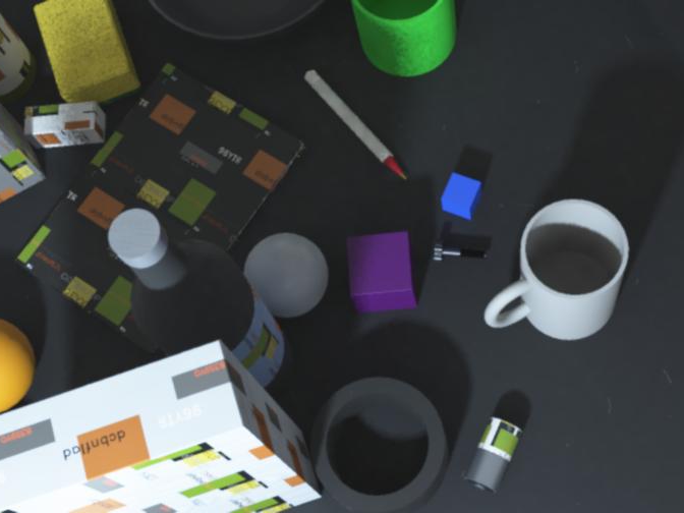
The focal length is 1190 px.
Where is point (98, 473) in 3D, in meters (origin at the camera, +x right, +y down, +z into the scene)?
(-0.134, 0.119, 0.655)

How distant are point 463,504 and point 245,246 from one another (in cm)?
27.6

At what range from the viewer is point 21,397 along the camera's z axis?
947 millimetres

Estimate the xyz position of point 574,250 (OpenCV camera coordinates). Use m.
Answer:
(0.185, -0.004, 0.942)

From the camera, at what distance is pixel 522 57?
1011 millimetres

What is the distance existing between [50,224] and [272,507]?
31.4cm

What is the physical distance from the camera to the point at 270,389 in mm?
918

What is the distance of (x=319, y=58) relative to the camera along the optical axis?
1.037 metres

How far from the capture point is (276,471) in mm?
780

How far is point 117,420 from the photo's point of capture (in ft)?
2.176

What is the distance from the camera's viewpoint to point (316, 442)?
877 mm

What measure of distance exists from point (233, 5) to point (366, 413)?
39.0cm

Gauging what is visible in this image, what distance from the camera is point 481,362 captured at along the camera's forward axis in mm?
929

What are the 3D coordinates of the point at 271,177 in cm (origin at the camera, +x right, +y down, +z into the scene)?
(-5.9, -6.6, 99.6)

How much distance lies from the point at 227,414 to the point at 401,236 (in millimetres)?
305

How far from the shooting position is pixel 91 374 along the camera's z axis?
970 mm
